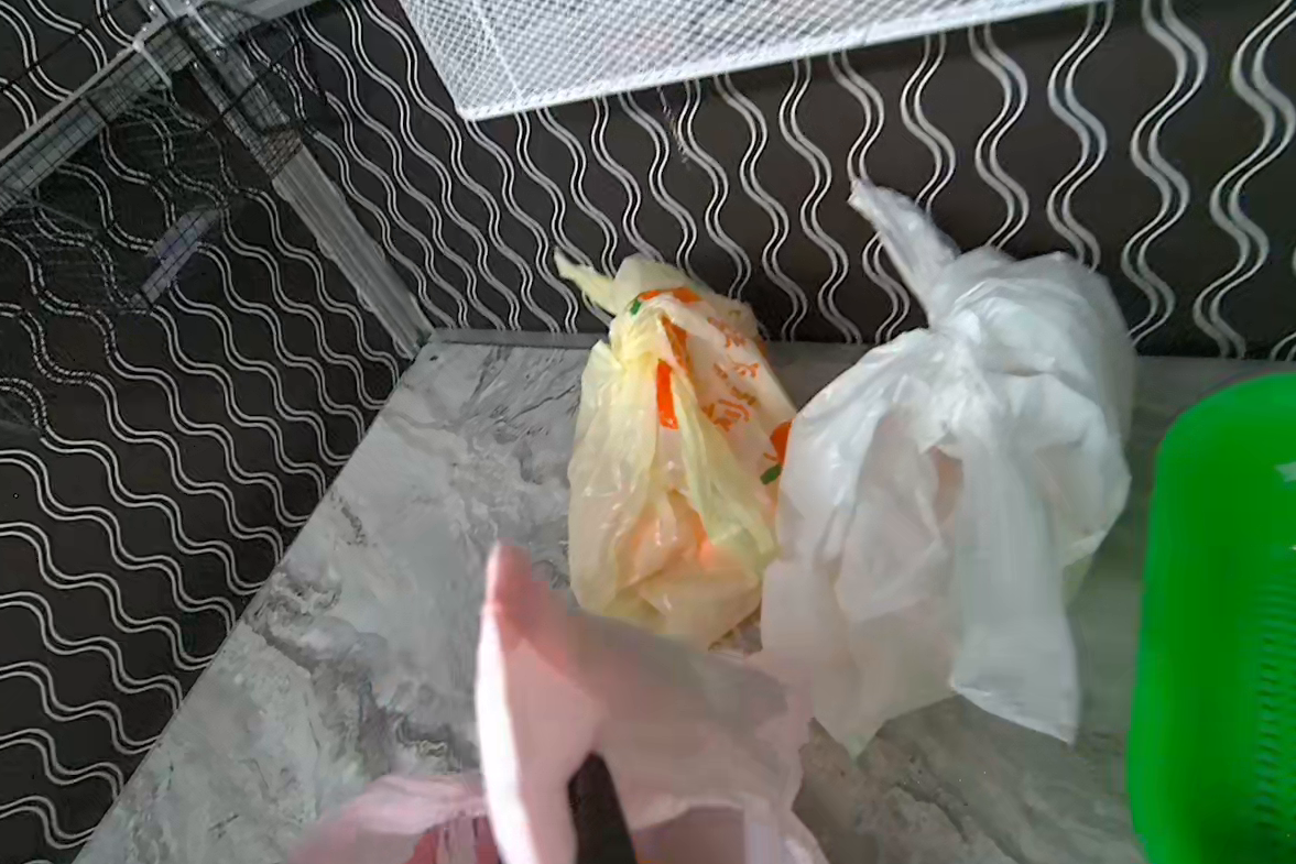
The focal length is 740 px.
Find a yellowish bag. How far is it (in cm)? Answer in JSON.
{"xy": [686, 412], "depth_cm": 42.8}
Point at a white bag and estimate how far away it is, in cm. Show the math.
Position in the image: (958, 476)
Endpoints: (788, 451), (1113, 523)
Size in the image = sqrt((1113 - 788)**2 + (523 - 451)**2) = 333 px
Physical size ~ 15.8 cm
Depth = focal length * physical size / size in the image = 740 * 15.8 / 333 = 35.1 cm
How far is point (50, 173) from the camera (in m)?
0.608
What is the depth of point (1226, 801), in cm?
34.2
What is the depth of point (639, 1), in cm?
36.2
